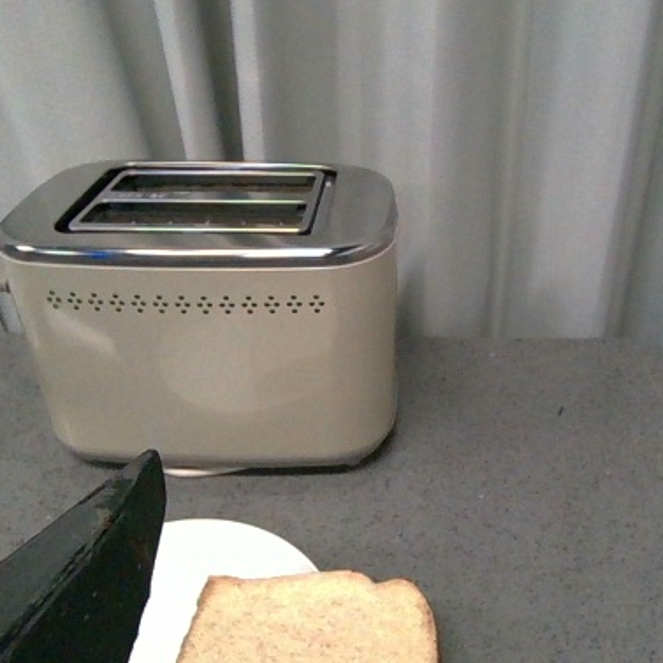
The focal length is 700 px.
Image-space vertical direction needed to move the toaster onto the plate near (197,549): up or down? Down
For the bread to reach the toaster, which vertical direction in the image does it need to move? Up
Which way, left or right, should the toaster be dragged across the image to reach the bread? Right
From the viewpoint of the camera, is the bread to the right or left of the plate near (197,549)? Right
Hey, can you tell me if the toaster is narrower than 0.4 m? True or false? True
